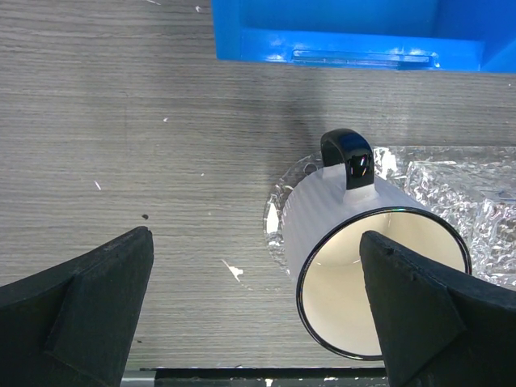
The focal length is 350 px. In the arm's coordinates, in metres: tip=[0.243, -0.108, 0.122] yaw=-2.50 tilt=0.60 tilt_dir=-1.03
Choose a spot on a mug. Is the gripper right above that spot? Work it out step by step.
Mug: at (343, 202)
Going straight down, the gripper lands at: (246, 178)
Error right in the image ≈ 0.045 m
Error up in the image ≈ 0.008 m (as if seen from straight overhead; perspective puts the point's pixel below the landing spot)
Image right, in the arm's axes = (cos(yaw), sin(yaw)) = (cos(-2.50), sin(-2.50)) = (-0.801, -0.598)
Image up, in the arm's axes = (-sin(yaw), cos(yaw)) = (0.598, -0.801)
Move = error right × image right + error up × image up = 0.045 × (-0.801, -0.598) + 0.008 × (0.598, -0.801) = (-0.031, -0.033) m
Goal = tip + move = (0.243, -0.108) + (-0.031, -0.033) = (0.212, -0.141) m
Length of the move = √((-0.031)² + (-0.033)²) = 0.045 m
Lined up (within 0.02 m)? 0.045 ≥ 0.02, so no
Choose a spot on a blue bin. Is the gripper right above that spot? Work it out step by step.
Blue bin: at (491, 35)
Going straight down, the gripper lands at: (246, 178)
Error right in the image ≈ 0.123 m
Error up in the image ≈ 0.089 m
Image right, in the arm's axes = (cos(yaw), sin(yaw)) = (cos(-2.50), sin(-2.50)) = (-0.801, -0.598)
Image up, in the arm's axes = (-sin(yaw), cos(yaw)) = (0.598, -0.801)
Move = error right × image right + error up × image up = 0.123 × (-0.801, -0.598) + 0.089 × (0.598, -0.801) = (-0.045, -0.145) m
Goal = tip + move = (0.243, -0.108) + (-0.045, -0.145) = (0.198, -0.253) m
Length of the move = √((-0.045)² + (-0.145)²) = 0.152 m
Lined up (within 0.02 m)? 0.152 ≥ 0.02, so no
